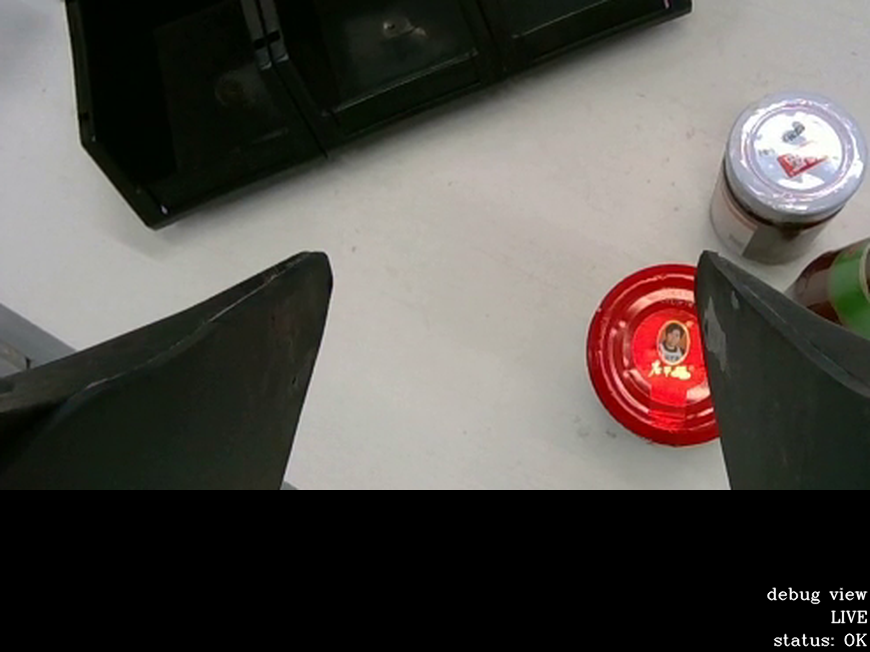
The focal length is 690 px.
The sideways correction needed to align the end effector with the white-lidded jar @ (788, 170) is 4.6 inches right.
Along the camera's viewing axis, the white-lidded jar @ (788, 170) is 12.1 inches out.
